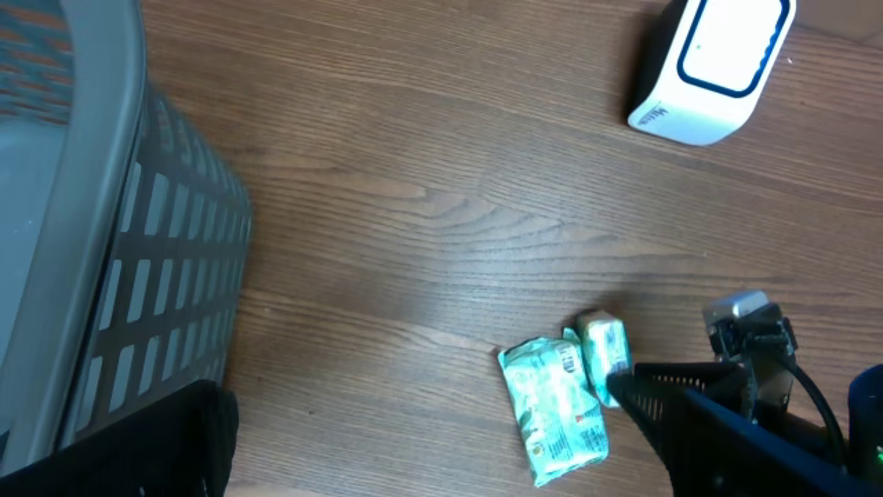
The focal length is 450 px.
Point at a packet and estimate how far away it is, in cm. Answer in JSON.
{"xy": [556, 407], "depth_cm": 38.5}
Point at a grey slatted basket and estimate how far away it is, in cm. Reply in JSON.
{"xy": [135, 214], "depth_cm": 17.2}
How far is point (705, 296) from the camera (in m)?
0.43
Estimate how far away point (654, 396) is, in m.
0.33
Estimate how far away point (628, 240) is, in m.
0.43
